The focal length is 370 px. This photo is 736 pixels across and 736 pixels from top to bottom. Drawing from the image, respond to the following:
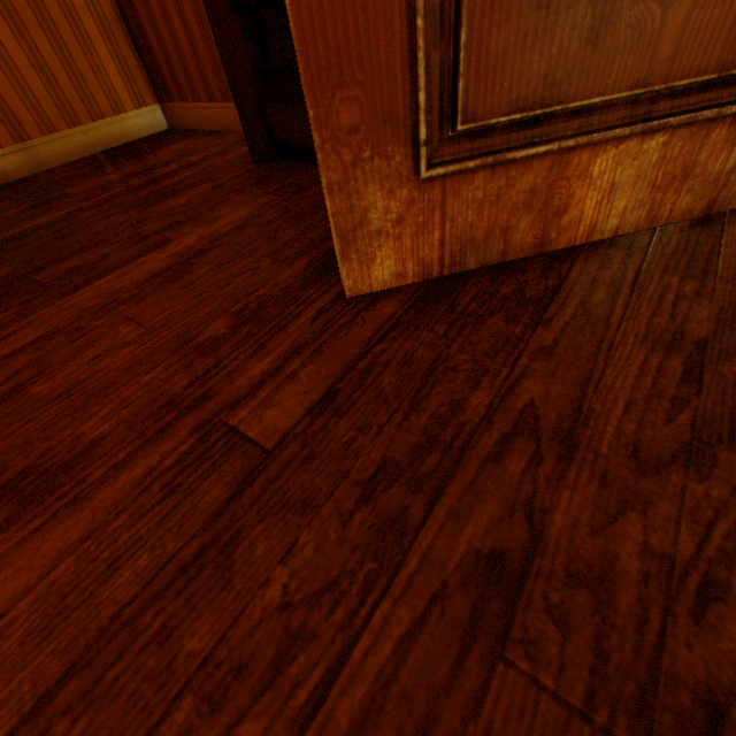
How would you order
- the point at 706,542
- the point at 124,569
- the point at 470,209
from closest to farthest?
the point at 706,542, the point at 124,569, the point at 470,209

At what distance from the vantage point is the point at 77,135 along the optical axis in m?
2.45

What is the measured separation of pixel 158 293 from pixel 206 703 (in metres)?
0.97

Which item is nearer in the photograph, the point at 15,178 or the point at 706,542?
the point at 706,542

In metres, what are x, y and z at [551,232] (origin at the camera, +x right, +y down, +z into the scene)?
(0.46, -0.34, 0.92)

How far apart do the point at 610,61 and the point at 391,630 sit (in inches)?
39.7

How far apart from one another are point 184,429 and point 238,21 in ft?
5.64

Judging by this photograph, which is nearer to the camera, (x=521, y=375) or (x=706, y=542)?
(x=706, y=542)

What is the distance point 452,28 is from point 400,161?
0.21 meters

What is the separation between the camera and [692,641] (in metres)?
0.39

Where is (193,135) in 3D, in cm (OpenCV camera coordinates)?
(-123, -165, 260)

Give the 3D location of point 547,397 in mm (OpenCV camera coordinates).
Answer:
(310, 50, 633)

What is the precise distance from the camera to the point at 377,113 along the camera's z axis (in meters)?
0.67

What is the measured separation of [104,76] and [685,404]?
3564 mm

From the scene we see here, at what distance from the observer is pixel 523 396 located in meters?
0.64

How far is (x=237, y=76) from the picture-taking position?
5.24 feet

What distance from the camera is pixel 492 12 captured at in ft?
1.98

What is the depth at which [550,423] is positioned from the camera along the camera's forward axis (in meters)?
0.60

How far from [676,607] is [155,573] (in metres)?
0.64

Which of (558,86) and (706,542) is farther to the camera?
(558,86)

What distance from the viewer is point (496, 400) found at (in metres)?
0.64

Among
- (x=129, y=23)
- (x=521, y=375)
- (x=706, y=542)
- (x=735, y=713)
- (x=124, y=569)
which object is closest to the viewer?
(x=735, y=713)

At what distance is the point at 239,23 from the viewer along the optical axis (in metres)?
1.49
